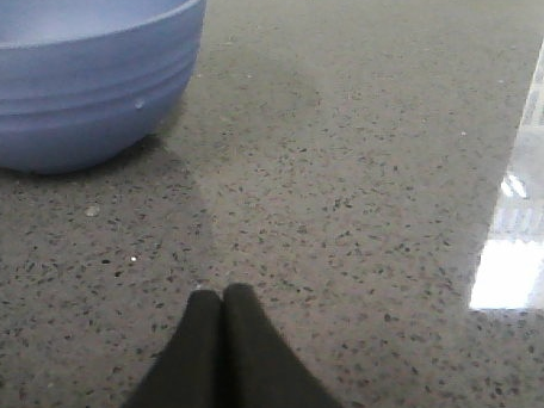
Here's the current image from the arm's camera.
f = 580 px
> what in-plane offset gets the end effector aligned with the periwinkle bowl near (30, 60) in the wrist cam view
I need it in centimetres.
left by 6.4; up by 3.7
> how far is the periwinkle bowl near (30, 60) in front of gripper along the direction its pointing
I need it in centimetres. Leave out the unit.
9.8
